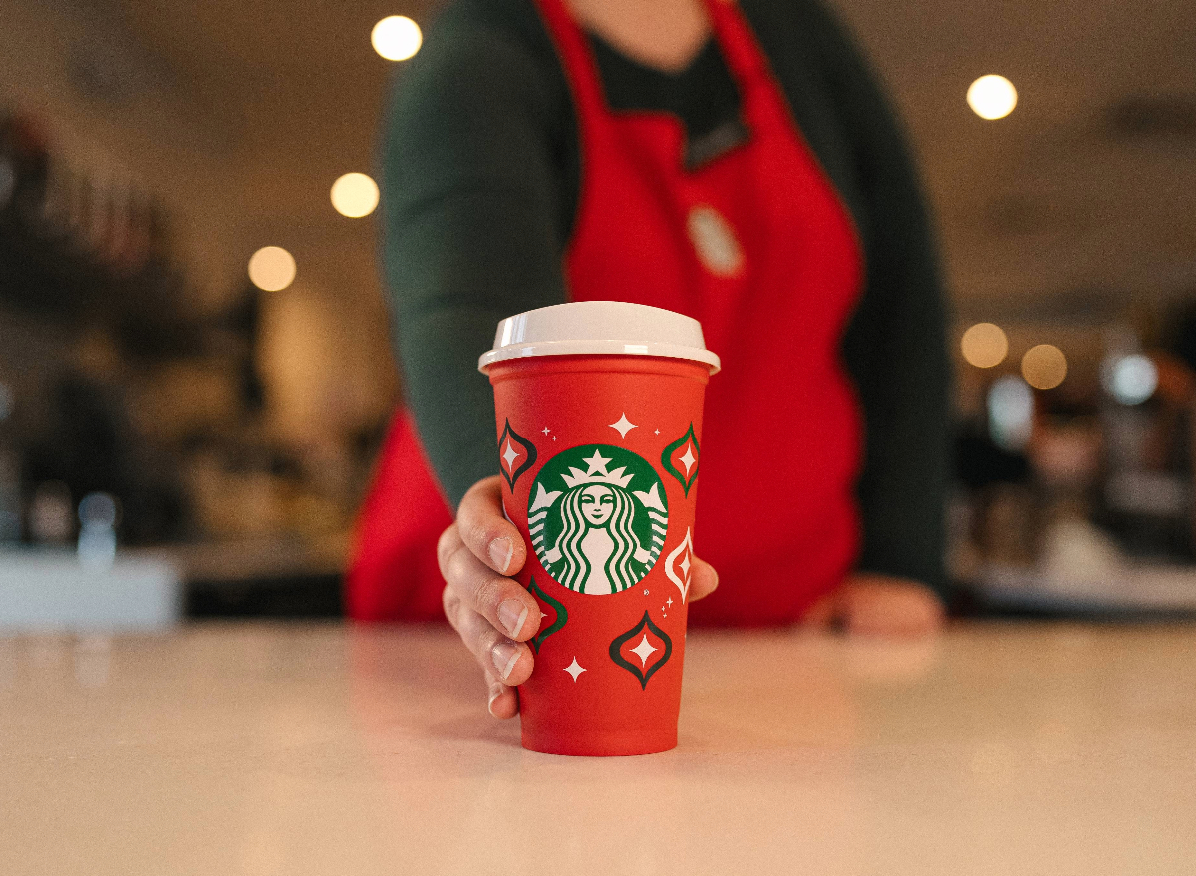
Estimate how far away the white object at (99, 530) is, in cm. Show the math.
Opposite edges: (98, 492), (96, 568)
Real size ≈ 21.2 cm
Size in pixels = √((98 - 96)² + (568 - 492)²) = 76 px
Focal length ≈ 970 px
Depth = focal length · real size / size in pixels = 970 · 21.2 / 76 = 270.6 cm
